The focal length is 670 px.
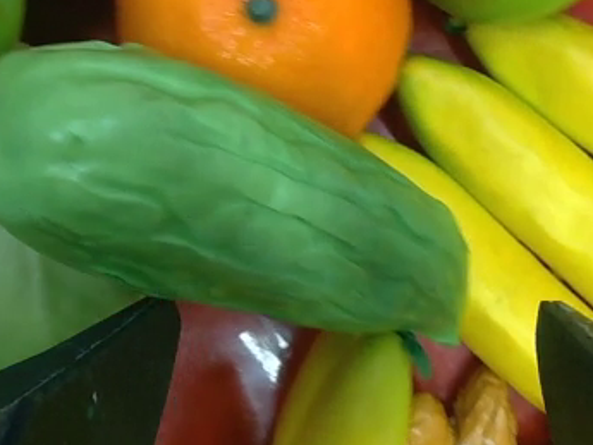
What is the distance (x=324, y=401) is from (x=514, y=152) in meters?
0.088

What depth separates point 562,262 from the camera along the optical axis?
0.197 meters

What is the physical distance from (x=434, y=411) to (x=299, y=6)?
0.441ft

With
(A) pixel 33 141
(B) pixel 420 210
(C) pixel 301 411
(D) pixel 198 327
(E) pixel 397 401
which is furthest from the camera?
(D) pixel 198 327

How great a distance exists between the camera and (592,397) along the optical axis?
10.6 centimetres

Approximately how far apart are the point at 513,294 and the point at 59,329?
0.398 ft

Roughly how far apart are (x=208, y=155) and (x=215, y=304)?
0.113ft

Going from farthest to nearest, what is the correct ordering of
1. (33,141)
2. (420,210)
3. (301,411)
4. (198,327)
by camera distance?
(198,327) > (301,411) > (420,210) > (33,141)

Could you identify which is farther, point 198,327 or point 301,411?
point 198,327

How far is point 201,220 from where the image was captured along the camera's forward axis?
11.9cm

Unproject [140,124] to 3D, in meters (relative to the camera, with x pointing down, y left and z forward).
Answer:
(-0.016, 0.024, 0.110)

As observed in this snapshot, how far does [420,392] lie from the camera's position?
0.217 meters

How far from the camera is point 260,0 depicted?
145 millimetres

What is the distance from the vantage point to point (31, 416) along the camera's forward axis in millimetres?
95

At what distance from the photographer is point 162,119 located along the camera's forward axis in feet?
0.365

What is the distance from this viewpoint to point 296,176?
0.126 metres

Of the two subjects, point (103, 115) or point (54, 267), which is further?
point (54, 267)

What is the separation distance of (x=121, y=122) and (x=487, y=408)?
162 millimetres

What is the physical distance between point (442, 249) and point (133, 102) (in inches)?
3.06

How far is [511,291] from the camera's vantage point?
0.631ft

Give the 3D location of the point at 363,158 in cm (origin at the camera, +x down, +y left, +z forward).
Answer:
(-1.3, -1.4, 14.1)

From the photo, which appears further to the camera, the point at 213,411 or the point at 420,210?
the point at 213,411

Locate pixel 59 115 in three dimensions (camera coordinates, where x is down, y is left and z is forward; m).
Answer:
(-0.016, 0.035, 0.105)
